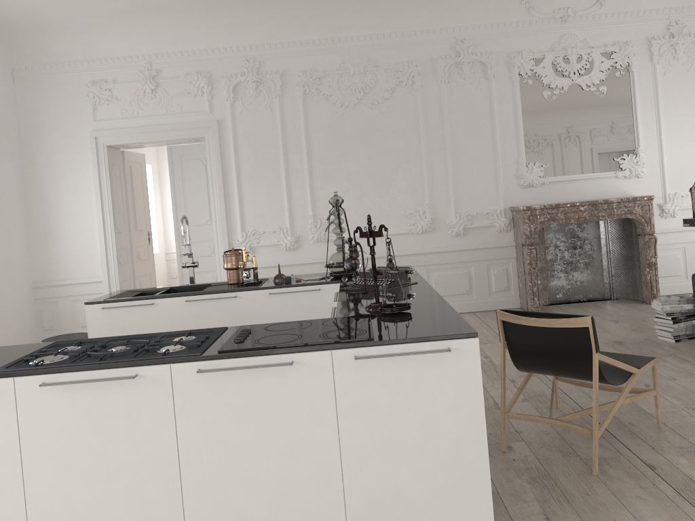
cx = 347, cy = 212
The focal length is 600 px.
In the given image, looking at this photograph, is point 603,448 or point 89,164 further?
point 89,164

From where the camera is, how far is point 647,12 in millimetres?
7224

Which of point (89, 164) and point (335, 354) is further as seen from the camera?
point (89, 164)

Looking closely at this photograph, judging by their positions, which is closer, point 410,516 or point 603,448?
point 410,516

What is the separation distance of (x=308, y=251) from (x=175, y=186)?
2039mm

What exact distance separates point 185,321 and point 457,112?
4333 mm

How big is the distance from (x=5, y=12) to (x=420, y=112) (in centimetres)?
473

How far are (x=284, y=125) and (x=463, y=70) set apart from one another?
227 centimetres

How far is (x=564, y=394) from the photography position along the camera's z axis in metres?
4.13

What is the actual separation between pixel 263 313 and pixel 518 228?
381cm

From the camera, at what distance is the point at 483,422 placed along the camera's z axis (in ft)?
7.68

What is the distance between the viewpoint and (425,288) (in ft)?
11.8

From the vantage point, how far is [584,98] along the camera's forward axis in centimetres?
728

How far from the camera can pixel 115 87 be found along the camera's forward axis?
730cm

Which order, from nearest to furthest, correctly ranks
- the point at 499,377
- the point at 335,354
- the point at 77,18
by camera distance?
the point at 335,354, the point at 499,377, the point at 77,18

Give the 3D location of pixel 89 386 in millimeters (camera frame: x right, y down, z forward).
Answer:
(-1011, 681, 2349)

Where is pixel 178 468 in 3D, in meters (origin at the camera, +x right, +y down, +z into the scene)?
(-0.66, 1.00, 2.35)

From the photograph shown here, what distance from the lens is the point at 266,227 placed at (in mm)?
7314

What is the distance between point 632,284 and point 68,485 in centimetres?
660

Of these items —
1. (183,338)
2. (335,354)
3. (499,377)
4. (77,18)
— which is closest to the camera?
(335,354)

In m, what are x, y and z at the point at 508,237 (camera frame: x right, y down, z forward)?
(1.95, 0.30, 7.30)

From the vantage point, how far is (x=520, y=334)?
3.31 metres

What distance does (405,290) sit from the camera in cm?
360
